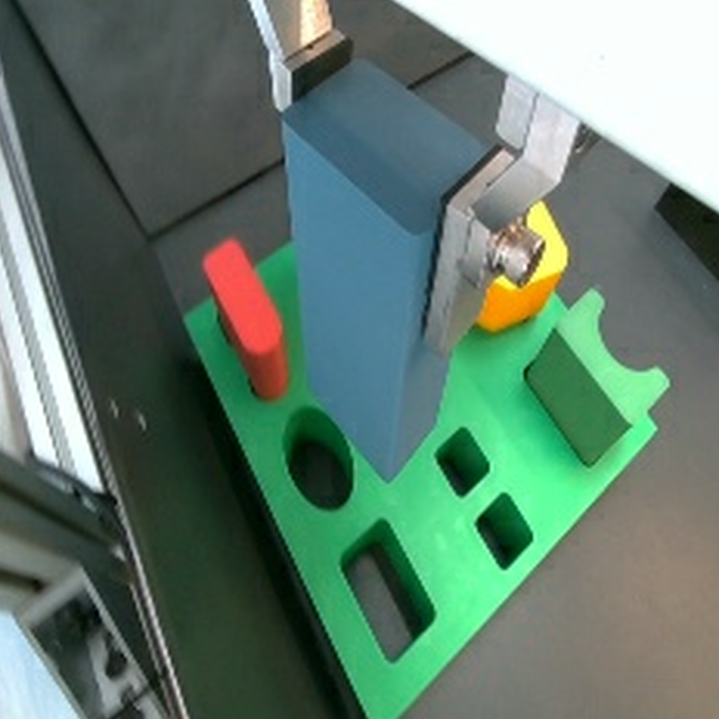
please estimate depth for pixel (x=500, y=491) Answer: Looking through the camera, pixel (x=500, y=491) is about 30.2 cm away.
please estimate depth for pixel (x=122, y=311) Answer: Looking through the camera, pixel (x=122, y=311) is about 28.8 cm away.
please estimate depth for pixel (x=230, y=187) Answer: Looking through the camera, pixel (x=230, y=187) is about 43.4 cm away.
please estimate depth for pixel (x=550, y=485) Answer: Looking through the camera, pixel (x=550, y=485) is about 30.5 cm away.
